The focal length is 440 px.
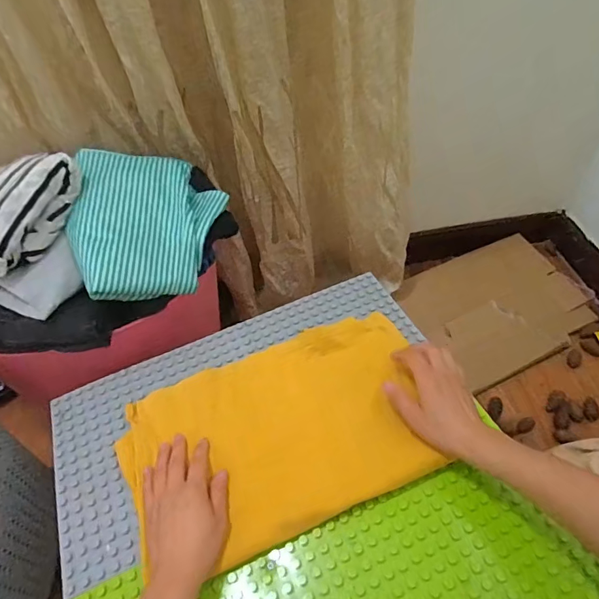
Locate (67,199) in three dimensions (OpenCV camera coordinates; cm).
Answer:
(-31.4, -13.5, 58.9)

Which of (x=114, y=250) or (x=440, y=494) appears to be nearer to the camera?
(x=440, y=494)

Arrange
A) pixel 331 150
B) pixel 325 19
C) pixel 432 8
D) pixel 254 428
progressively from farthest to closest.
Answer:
pixel 432 8 → pixel 331 150 → pixel 325 19 → pixel 254 428

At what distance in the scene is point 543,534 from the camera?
0.443m

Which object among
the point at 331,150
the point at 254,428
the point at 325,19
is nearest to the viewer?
the point at 254,428

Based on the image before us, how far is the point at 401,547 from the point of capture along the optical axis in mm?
449

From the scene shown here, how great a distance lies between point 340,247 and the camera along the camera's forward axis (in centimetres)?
102.9

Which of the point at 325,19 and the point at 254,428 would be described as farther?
the point at 325,19

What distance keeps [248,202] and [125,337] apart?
0.352 meters

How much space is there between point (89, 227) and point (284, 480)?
41.2 centimetres

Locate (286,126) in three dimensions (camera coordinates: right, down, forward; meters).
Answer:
(-0.022, -0.279, 0.703)

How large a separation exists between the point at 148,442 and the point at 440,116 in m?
1.017

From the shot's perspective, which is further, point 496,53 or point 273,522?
point 496,53

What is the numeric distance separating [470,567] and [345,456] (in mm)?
163

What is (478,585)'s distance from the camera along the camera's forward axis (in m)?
0.424

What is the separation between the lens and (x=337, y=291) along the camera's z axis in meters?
0.686

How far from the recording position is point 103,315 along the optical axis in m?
0.588

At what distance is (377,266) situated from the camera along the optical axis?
94.7 centimetres

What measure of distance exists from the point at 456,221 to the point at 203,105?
75.7 centimetres

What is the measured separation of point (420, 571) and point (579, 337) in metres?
0.717

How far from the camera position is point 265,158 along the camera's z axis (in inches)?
28.52

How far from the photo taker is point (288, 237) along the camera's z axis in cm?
86.0

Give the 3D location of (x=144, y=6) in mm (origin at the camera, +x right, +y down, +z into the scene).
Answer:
(-194, -369, 548)
